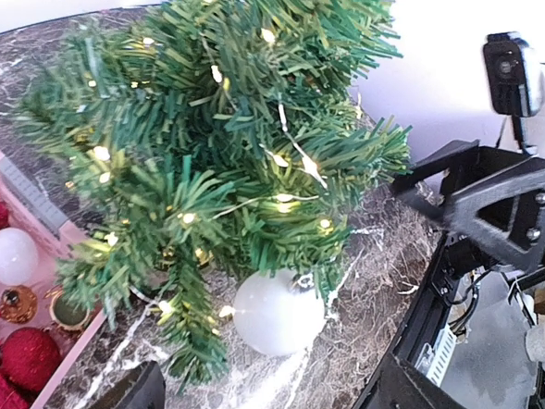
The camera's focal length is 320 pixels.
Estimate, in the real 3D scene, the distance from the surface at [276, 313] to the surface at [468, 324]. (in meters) ~0.530 m.
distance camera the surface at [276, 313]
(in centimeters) ~14.4 cm.
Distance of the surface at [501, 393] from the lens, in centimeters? ~44.7 cm.
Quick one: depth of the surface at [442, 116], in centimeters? ~62.8 cm.
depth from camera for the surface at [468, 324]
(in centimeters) ~48.7 cm.
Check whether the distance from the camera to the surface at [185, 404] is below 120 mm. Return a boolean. False
